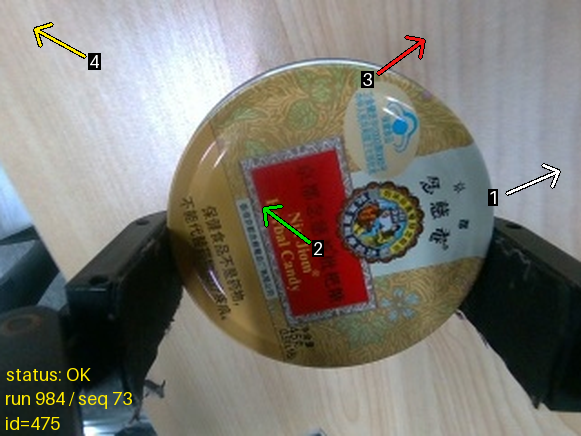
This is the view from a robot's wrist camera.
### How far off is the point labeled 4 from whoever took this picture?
roughly 14.8 cm

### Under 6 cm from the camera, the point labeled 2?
no

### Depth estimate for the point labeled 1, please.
roughly 16.2 cm

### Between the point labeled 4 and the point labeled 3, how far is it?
roughly 14.7 cm

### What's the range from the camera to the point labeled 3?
roughly 14.4 cm

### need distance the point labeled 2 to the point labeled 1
roughly 14.2 cm

